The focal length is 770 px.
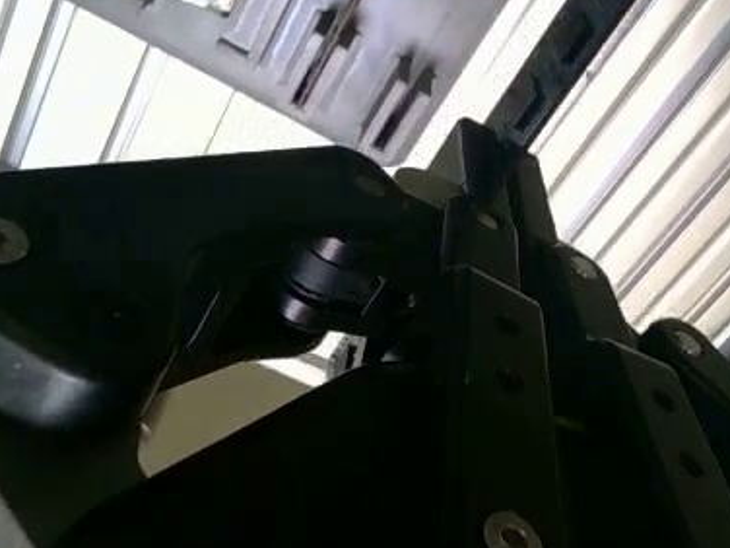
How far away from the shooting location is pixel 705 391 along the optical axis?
100 millimetres

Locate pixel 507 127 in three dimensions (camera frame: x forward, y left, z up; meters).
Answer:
(0.147, -0.028, 0.029)

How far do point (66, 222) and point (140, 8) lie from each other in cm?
24.5

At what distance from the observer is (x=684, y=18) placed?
11.26 inches

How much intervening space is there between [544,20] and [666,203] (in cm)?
10.3

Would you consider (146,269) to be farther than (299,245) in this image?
No

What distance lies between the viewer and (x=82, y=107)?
0.34 meters

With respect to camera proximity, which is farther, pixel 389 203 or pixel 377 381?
pixel 389 203

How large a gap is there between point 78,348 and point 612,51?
0.28 metres

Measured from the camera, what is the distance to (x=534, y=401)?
0.263 feet

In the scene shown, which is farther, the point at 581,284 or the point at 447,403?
the point at 581,284

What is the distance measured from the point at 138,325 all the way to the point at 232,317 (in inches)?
1.07

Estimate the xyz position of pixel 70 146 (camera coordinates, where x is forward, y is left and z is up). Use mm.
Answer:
(354, 130, 57)

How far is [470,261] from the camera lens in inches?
4.01

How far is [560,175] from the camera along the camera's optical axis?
33.2 centimetres

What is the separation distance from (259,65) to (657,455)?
26.2 centimetres

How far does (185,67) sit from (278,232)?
25.1 cm

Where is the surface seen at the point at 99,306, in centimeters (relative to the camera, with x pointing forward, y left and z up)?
(7.5, 2.4, -0.3)

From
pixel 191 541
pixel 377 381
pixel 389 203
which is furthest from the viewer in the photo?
pixel 389 203

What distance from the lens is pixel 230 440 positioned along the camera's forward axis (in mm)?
76

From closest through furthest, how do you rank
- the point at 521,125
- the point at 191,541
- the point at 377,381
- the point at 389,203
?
the point at 191,541
the point at 377,381
the point at 389,203
the point at 521,125

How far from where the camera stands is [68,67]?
33.2 centimetres

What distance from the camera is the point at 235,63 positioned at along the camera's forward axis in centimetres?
31.0
